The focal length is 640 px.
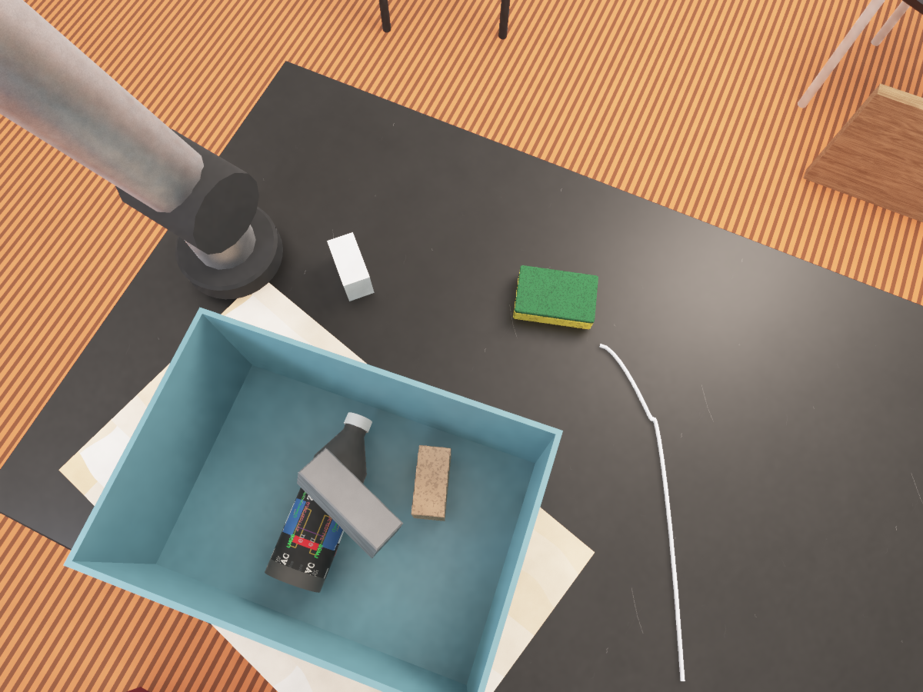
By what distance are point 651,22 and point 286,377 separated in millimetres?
1926

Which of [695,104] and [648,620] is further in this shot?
[695,104]

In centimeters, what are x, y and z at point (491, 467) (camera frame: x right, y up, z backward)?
(3.5, -14.4, -75.9)

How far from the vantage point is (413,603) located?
2.325ft

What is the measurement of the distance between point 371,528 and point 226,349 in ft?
0.859

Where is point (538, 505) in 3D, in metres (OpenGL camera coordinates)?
(0.069, -0.145, -0.582)

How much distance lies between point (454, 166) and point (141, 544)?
611mm

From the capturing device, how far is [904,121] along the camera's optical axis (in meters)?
1.614

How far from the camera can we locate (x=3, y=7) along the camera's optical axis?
1.364 ft

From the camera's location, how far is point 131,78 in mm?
2030

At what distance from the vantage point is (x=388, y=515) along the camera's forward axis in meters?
0.648

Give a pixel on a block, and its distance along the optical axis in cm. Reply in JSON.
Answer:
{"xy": [348, 502], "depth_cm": 64.4}

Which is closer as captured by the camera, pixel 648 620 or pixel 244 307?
pixel 648 620

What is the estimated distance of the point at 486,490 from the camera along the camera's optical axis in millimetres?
751

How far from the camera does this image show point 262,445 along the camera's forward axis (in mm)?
766

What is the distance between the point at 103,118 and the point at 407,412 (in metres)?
0.413

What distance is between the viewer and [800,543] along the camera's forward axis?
737 mm

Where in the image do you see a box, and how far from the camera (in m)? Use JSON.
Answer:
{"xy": [431, 483], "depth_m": 0.702}

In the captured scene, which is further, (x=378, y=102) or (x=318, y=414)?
(x=378, y=102)
